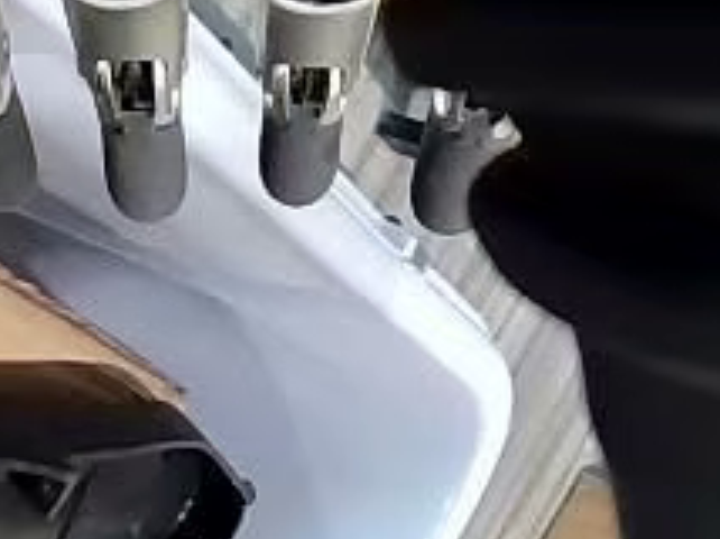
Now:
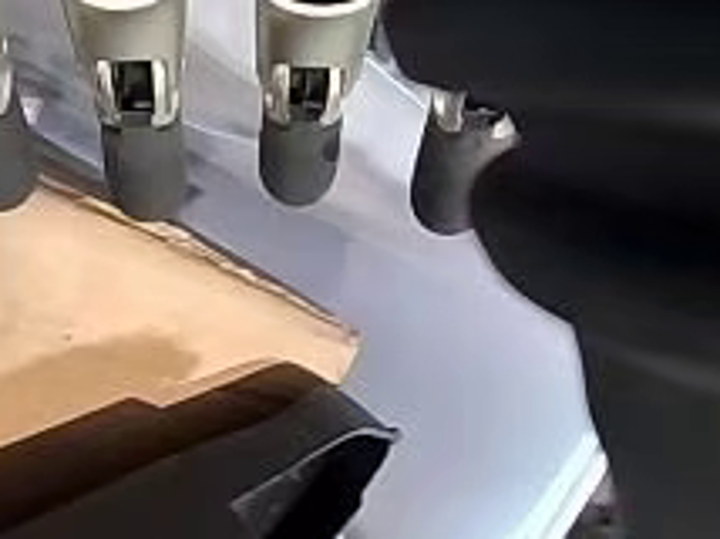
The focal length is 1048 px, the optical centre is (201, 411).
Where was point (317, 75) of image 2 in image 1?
on the gripper
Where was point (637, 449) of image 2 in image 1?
on the gripper
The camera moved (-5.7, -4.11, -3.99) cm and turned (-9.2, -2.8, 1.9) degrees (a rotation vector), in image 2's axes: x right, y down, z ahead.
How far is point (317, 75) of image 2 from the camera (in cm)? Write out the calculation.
Match in image 1: it moves with the camera, so can't triangulate
Depth ≈ 15.4 cm
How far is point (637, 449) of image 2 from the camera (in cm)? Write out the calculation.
Match in image 1: it moves with the camera, so can't triangulate
Depth ≈ 6.3 cm
